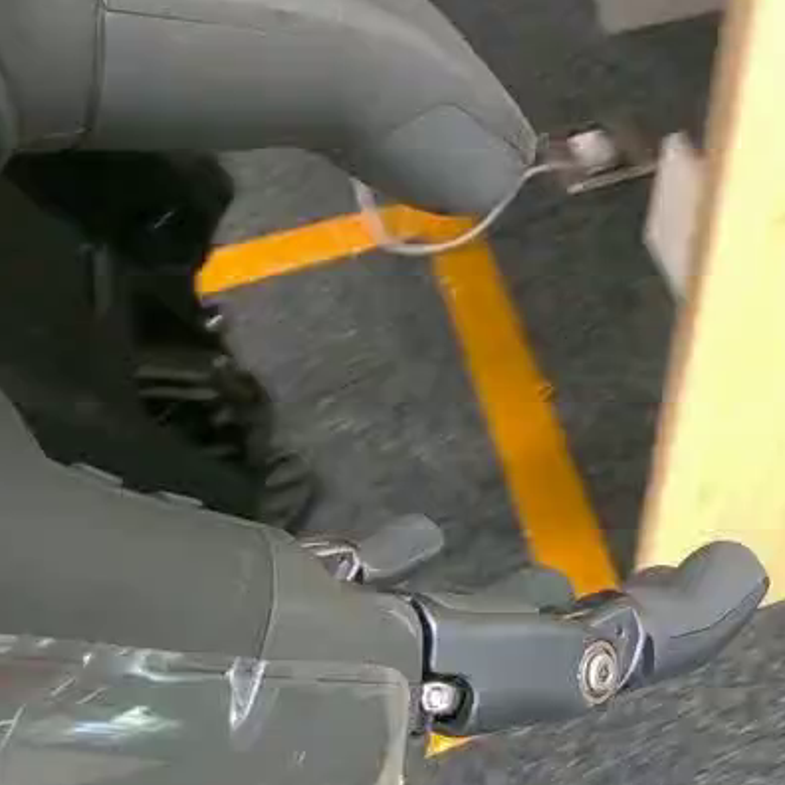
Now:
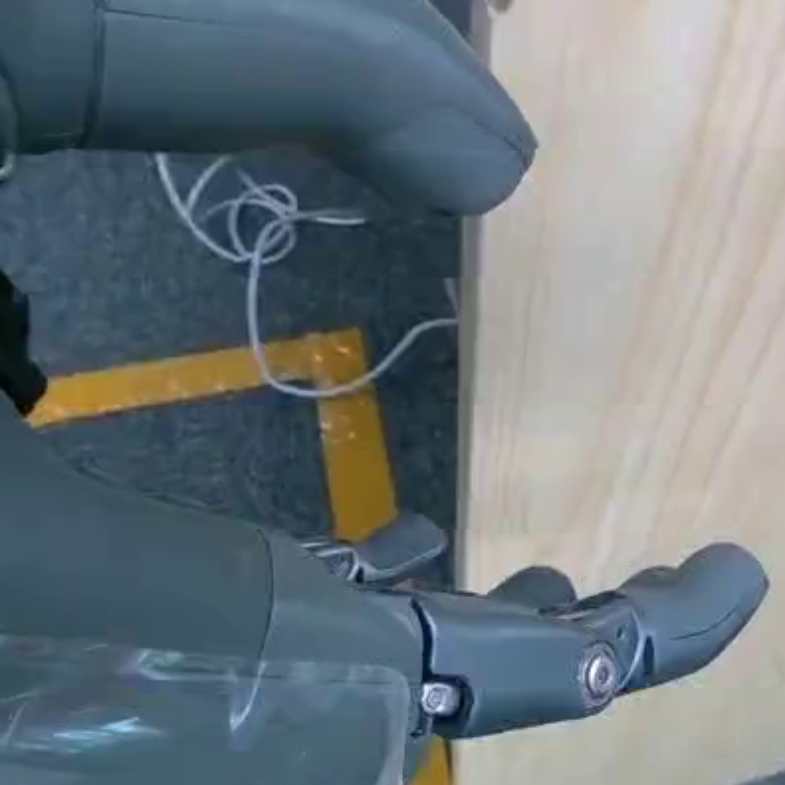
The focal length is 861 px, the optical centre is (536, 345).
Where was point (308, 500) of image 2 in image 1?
[436, 347]
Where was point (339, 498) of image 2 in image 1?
[469, 342]
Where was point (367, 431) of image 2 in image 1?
[486, 281]
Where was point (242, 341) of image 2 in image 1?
[351, 211]
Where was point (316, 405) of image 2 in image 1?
[432, 260]
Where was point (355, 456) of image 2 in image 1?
[478, 304]
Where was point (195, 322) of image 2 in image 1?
[303, 197]
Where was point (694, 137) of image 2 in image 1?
out of view
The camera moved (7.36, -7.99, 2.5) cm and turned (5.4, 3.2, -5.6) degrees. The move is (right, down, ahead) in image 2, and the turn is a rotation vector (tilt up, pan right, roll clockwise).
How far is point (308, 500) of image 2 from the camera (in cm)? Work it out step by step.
Same point in image 1: (436, 347)
Lens distortion: small
With the camera's turn undone = (436, 347) rotated by (-5.4, -3.2, 5.6) degrees = (383, 416)
Disparity in y = 416 − 500 = -84 px
Pixels from centre = 416 − 345 = 71 px
Depth = (focal length × move down − pixels from centre × move ahead) / disparity = (861 × (-7.99) − 71 × 2.5) / (-84) = (-6879.39 − 177.5) / (-84) = -7056.89 / (-84) = 84.0 cm
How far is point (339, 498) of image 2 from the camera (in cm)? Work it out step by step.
Same point in image 1: (469, 342)
Lens distortion: small
With the camera's turn undone = (469, 342) rotated by (-5.4, -3.2, 5.6) degrees = (417, 415)
Disparity in y = 415 − 498 = -83 px
Pixels from centre = 415 − 345 = 70 px
Depth = (focal length × move down − pixels from centre × move ahead) / disparity = (861 × (-7.99) − 70 × 2.5) / (-83) = (-6879.39 − 175) / (-83) = -7054.39 / (-83) = 85.0 cm
